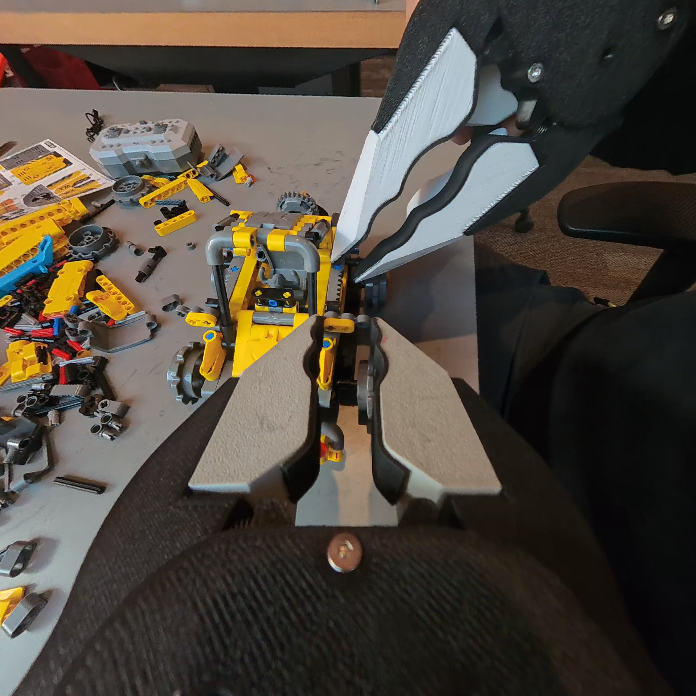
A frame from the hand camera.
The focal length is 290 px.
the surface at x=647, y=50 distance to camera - 4.2 inches.
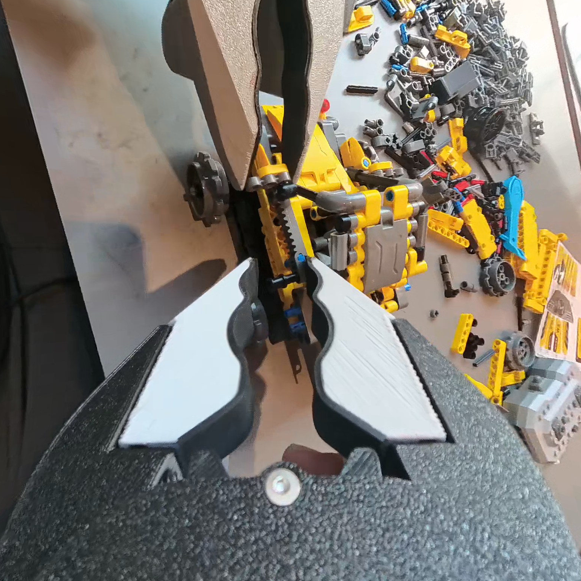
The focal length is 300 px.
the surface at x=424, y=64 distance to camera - 11.2 inches.
